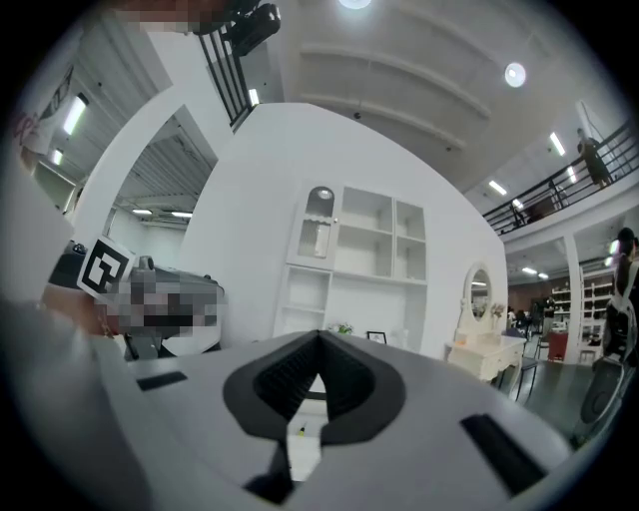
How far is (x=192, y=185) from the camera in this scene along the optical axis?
210.2cm

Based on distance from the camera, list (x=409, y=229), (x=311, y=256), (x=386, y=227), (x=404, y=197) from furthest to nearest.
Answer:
(x=404, y=197) → (x=409, y=229) → (x=386, y=227) → (x=311, y=256)

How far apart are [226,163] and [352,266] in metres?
1.77

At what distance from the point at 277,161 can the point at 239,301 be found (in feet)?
4.59

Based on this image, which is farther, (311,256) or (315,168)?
(315,168)

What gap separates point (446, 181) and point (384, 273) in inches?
66.05

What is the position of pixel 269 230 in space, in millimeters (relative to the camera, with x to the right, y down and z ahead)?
(-424, -225, 1204)

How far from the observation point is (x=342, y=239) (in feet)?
3.94

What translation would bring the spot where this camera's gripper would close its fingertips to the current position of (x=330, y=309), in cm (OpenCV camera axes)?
(8.9, 34.2, 97.6)

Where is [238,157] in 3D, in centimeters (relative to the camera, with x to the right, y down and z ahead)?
(-92.9, -113.6, 139.8)

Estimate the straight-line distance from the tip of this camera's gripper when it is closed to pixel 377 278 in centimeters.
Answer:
91.9

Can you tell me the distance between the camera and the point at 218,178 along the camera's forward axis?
4.377 ft

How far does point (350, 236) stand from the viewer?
1.13m

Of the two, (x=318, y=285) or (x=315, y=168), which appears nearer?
(x=318, y=285)

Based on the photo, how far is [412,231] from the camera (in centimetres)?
115.9

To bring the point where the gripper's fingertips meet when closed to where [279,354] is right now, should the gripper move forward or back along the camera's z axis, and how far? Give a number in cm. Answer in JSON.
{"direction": "back", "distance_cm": 3.5}

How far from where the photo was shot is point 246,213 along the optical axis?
4.056ft

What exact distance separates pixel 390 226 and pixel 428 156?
13.487 feet

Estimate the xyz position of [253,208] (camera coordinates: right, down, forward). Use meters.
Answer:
(-0.600, -0.440, 1.247)

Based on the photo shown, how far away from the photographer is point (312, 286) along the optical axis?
112.3 cm

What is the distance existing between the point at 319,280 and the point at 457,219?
1.72 meters

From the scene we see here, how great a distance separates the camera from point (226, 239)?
1183mm

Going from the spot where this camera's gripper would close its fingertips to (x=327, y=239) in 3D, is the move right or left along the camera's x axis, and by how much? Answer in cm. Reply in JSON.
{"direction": "right", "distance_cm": 5.8}

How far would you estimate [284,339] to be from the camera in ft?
0.30

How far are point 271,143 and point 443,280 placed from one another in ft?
7.65

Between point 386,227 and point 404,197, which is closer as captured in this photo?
point 386,227

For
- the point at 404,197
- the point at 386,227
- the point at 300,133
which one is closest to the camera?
the point at 386,227
